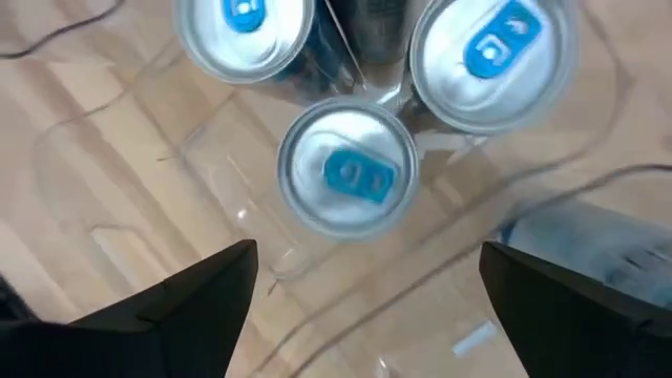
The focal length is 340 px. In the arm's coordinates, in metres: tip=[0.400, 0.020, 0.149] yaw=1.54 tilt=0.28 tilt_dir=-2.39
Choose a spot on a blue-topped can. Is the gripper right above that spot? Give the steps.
Blue-topped can: at (349, 155)
Where the gripper would land: (381, 217)
Gap right in the picture ~ -0.015 m
Gap up in the picture ~ 0.027 m
Picture right, in the arm's axes = (cos(yaw), sin(yaw)) = (cos(1.54), sin(1.54)) = (0.031, 1.000)
Picture up, in the arm's axes = (-sin(yaw), cos(yaw)) = (-1.000, 0.031)
Move = gap right * picture right + gap up * picture up = -0.015 * (0.031, 1.000) + 0.027 * (-1.000, 0.031) = (-0.027, -0.014) m
Goal = tip + move = (0.400, 0.020) + (-0.027, -0.014) = (0.373, 0.006) m
Length of the move = sqrt((-0.027)**2 + (-0.014)**2) = 0.030 m
Lined up (within 0.02 m)? 0.030 >= 0.02, so no
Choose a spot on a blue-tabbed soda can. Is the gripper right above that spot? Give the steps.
Blue-tabbed soda can: at (267, 43)
Where the gripper would land: (381, 217)
Gap right in the picture ~ -0.039 m
Gap up in the picture ~ 0.067 m
Picture right, in the arm's axes = (cos(yaw), sin(yaw)) = (cos(1.54), sin(1.54)) = (0.031, 1.000)
Picture up, in the arm's axes = (-sin(yaw), cos(yaw)) = (-1.000, 0.031)
Move = gap right * picture right + gap up * picture up = -0.039 * (0.031, 1.000) + 0.067 * (-1.000, 0.031) = (-0.068, -0.037) m
Goal = tip + move = (0.400, 0.020) + (-0.068, -0.037) = (0.332, -0.017) m
Length of the move = sqrt((-0.068)**2 + (-0.037)**2) = 0.077 m
Lined up (within 0.02 m)? 0.077 >= 0.02, so no
